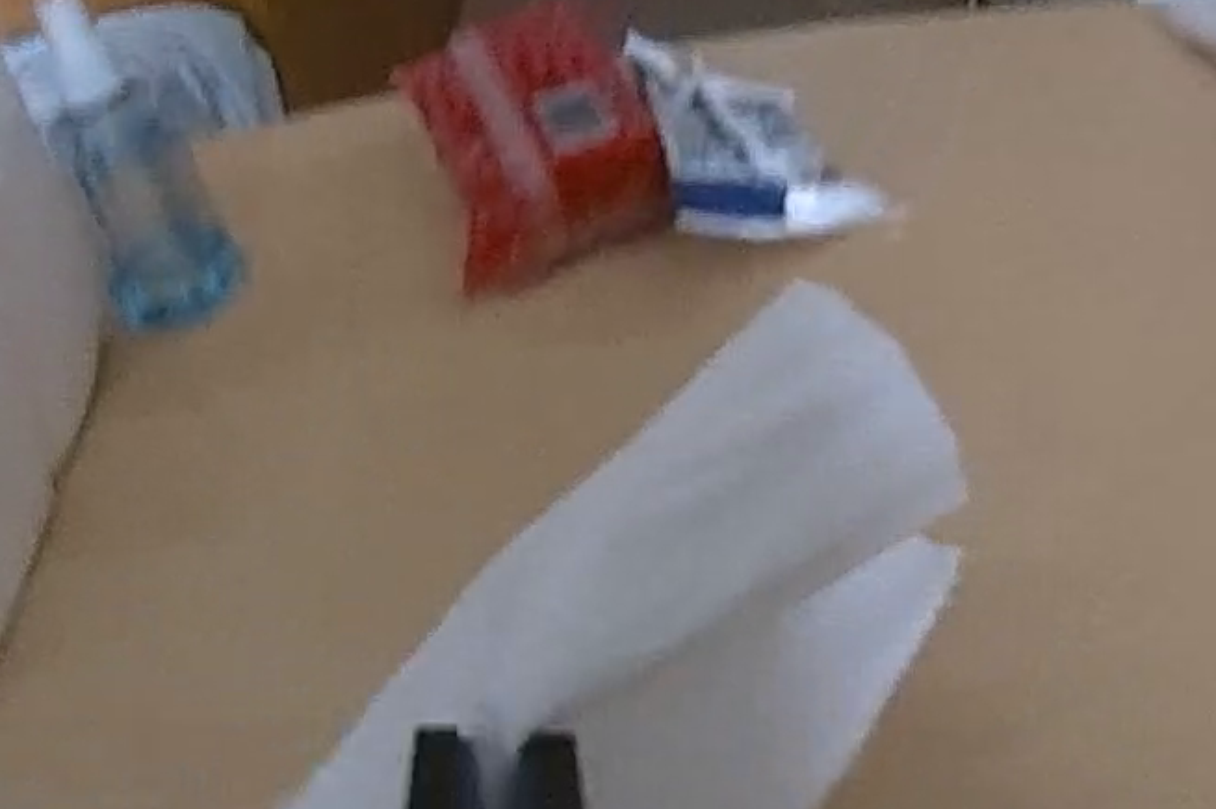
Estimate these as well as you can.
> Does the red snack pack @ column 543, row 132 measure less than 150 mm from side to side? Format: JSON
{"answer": true}
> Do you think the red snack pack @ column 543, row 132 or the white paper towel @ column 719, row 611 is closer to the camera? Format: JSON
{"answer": "white paper towel"}
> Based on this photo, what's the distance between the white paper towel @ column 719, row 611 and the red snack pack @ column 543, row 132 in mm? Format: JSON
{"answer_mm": 251}
